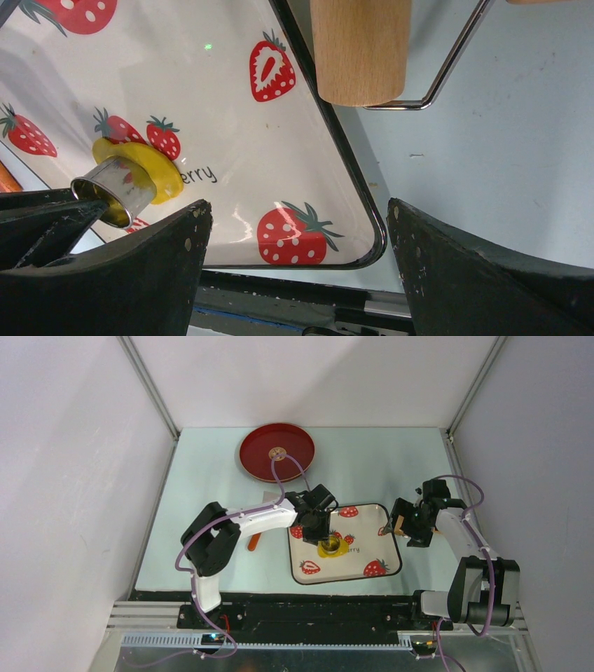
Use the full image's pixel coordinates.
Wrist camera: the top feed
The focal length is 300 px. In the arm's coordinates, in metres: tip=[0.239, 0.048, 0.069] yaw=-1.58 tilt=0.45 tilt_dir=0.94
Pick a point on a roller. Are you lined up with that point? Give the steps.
Roller: at (360, 49)
Spot straight below the gripper: (329, 150)
Offset right in the picture ≈ 0.018 m
Offset up in the picture ≈ 0.071 m
Picture right, in the arm's axes = (cos(yaw), sin(yaw)) = (cos(-1.58), sin(-1.58)) = (-0.009, -1.000)
Picture up, in the arm's axes = (-sin(yaw), cos(yaw)) = (1.000, -0.009)
Move = offset right * picture right + offset up * picture up = 0.018 * (-0.009, -1.000) + 0.071 * (1.000, -0.009) = (0.071, -0.019) m
New position = tip + move = (0.239, 0.048) + (0.071, -0.019) = (0.310, 0.029) m
Length of the move = sqrt(0.071^2 + (-0.019)^2) = 0.073 m
Lined up (within 0.02 m)? 0.073 >= 0.02, so no
